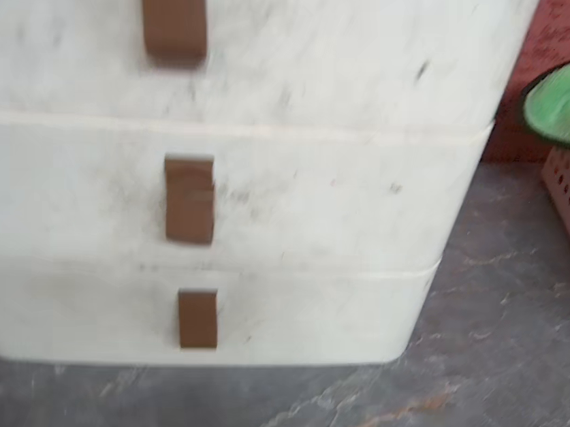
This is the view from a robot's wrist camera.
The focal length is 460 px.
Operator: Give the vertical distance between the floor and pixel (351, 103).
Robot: Its height is 16.5 cm.
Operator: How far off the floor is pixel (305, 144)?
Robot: It's 14.7 cm up.
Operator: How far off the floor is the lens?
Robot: The camera is at 24.6 cm.
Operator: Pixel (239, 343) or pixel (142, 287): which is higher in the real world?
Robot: Pixel (142, 287) is higher.
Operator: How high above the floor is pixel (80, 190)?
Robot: It's 12.2 cm up.
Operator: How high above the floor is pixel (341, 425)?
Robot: Its height is 0.0 cm.
